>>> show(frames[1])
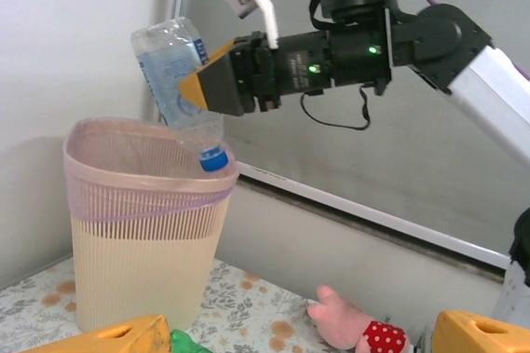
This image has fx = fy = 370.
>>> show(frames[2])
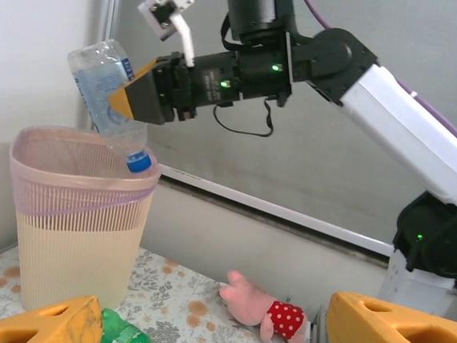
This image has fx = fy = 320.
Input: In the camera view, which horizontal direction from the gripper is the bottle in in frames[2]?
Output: left
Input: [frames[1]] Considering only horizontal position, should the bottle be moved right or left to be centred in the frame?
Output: right
